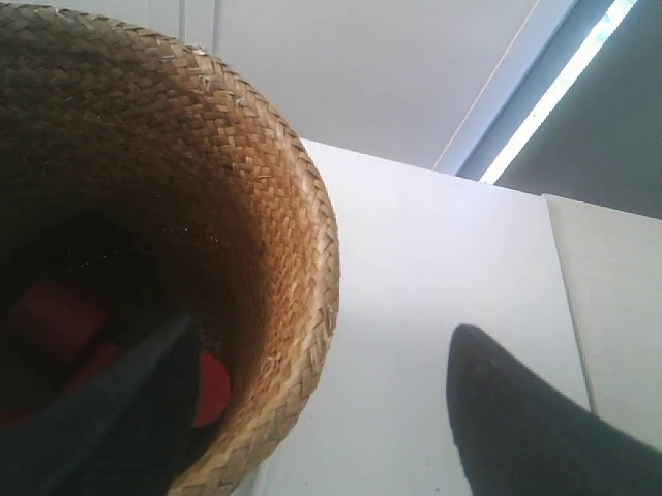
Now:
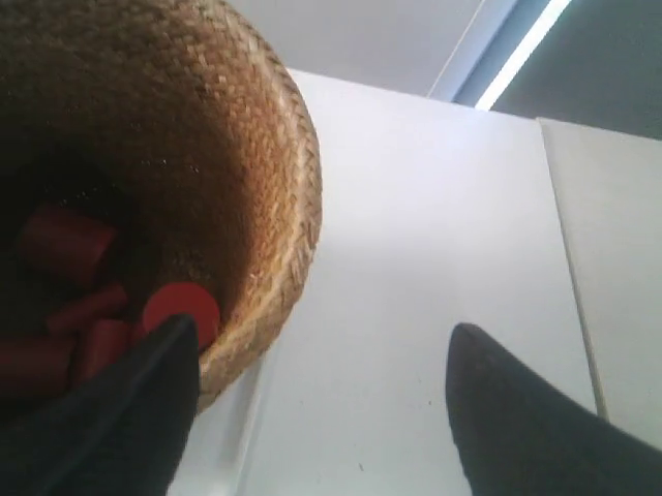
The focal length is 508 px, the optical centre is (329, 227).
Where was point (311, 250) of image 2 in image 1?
[329, 337]
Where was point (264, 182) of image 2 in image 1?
[283, 260]
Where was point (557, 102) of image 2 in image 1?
[560, 177]
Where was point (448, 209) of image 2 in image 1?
[455, 281]
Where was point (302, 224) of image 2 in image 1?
[320, 310]
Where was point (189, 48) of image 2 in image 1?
[220, 130]
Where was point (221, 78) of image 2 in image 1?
[248, 158]
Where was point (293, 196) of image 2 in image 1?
[312, 280]
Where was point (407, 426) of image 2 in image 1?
out of view
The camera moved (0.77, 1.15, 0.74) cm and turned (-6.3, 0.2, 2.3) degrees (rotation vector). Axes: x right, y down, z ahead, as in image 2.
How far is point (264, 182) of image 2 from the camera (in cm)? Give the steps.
Same point in image 1: (283, 260)
Lens distortion: small
With the camera's turn undone = (283, 260) rotated by (6.3, -0.2, -2.3) degrees = (282, 206)
Parallax in y = 206 - 182 = 24 px
Pixels from centre = 206 - 227 = -21 px
Depth = (focal length · move down - pixels from centre · move ahead) / parallax = (508 · 1.15 - (-21) · 0.74) / 24 = (584.2 - (-15.54)) / 24 = 599.74 / 24 = 25.0 cm
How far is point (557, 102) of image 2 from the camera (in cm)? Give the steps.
Same point in image 1: (560, 177)
Lens distortion: small
With the camera's turn undone = (560, 177) rotated by (6.3, -0.2, -2.3) degrees = (559, 110)
Parallax in y = 110 - 102 = 8 px, too small to triangulate
Depth by eye ≈ 101.1 cm
